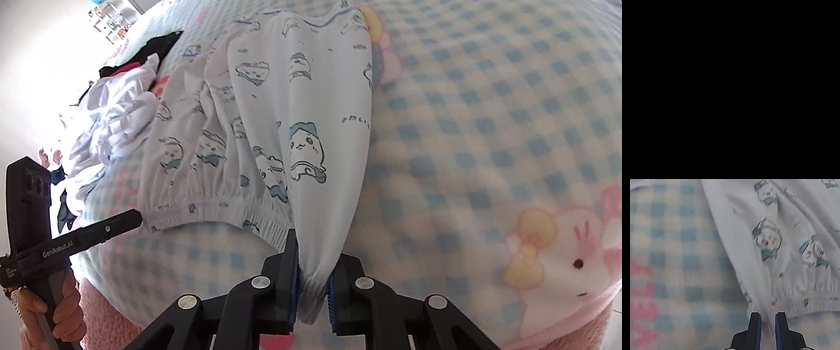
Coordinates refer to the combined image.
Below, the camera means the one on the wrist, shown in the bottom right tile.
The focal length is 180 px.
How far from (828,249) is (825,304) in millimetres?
65

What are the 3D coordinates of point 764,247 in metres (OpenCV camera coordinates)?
(0.026, -0.015, 0.160)

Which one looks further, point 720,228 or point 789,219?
point 789,219

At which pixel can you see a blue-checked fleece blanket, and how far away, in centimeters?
(639, 253), 13.9 centimeters

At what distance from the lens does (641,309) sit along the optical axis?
0.397 ft

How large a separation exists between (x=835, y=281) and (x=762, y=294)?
0.104m

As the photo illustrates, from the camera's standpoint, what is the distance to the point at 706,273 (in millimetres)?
156

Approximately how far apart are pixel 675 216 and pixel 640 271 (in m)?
0.066

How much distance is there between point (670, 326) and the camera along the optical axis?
0.125m

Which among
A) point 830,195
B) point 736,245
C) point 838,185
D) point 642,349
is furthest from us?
point 838,185

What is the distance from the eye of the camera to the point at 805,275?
16.9 centimetres

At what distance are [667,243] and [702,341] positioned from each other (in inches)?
3.51

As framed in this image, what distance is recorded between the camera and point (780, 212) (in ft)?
0.626

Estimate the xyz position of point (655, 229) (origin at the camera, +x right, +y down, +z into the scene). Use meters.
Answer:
(-0.076, -0.033, 0.155)

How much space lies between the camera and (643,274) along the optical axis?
13.4cm

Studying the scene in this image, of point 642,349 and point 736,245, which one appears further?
point 736,245

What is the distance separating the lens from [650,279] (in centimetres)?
13.5

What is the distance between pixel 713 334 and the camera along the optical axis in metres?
0.135
